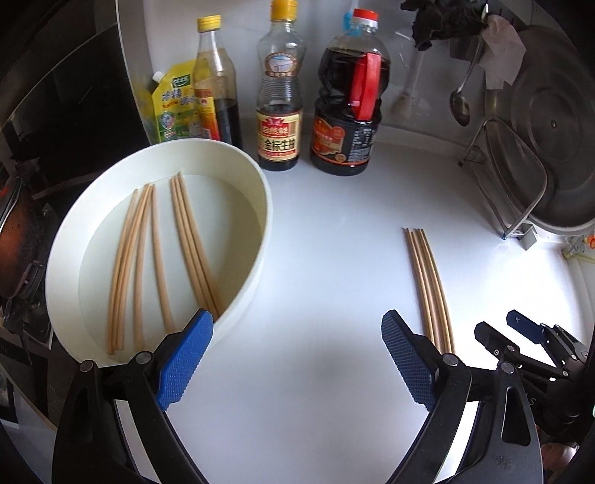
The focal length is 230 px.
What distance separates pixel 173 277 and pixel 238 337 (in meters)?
0.093

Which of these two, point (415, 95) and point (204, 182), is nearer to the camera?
point (204, 182)

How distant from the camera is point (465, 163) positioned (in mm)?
393

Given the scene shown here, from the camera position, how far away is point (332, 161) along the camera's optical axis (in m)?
0.324

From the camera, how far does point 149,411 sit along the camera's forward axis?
0.042 meters

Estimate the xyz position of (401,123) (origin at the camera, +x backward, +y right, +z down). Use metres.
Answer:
(-0.386, 0.214, -0.260)

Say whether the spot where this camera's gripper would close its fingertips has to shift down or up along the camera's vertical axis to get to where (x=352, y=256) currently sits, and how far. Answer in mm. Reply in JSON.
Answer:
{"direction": "up", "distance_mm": 26}

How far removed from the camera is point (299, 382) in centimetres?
19.1

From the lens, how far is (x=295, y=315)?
0.746 ft

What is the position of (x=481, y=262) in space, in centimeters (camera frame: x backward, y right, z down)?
(-27.5, 29.1, 2.1)

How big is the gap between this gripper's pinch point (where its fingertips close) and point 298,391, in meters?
0.114

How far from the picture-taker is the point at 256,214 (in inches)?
10.35

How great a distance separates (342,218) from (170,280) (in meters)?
0.225

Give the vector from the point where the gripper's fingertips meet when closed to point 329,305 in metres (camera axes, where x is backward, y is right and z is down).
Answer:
(-0.105, 0.034, 0.025)

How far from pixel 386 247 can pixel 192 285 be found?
23.4cm

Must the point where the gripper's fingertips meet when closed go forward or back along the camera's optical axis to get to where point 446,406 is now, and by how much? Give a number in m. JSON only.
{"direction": "back", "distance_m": 0.085}

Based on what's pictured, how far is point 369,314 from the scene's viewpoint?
231 millimetres

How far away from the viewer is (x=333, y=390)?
0.187 meters

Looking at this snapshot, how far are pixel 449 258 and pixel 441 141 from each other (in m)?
0.305

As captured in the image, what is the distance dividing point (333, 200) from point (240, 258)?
0.522ft

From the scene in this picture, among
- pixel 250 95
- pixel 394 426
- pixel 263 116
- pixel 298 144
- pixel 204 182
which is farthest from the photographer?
pixel 250 95

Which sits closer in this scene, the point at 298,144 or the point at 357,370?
the point at 357,370

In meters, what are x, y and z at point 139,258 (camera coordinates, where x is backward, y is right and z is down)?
(-0.217, -0.182, 0.011)

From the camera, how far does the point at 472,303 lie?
0.239 m

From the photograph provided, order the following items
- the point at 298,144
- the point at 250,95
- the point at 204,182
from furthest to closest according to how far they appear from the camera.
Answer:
the point at 250,95, the point at 298,144, the point at 204,182

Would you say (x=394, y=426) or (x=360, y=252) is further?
(x=360, y=252)

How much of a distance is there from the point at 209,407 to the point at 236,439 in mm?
41
